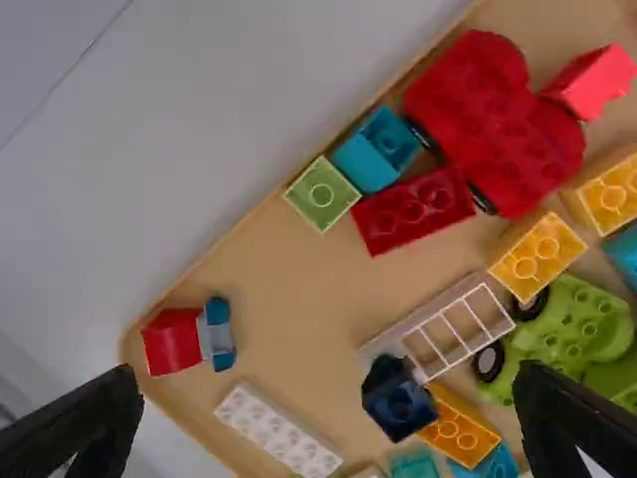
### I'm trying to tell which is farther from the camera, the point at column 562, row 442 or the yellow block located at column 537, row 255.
the yellow block located at column 537, row 255

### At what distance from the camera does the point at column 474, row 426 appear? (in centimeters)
approximately 25.6 centimetres

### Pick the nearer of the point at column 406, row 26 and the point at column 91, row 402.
the point at column 91, row 402

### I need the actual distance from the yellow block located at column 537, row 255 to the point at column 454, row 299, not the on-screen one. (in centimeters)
approximately 5.5 centimetres

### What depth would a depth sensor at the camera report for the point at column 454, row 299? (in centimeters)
approximately 24.8 centimetres

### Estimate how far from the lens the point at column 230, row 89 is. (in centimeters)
approximately 23.6 centimetres

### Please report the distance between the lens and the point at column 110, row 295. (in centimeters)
approximately 27.5 centimetres

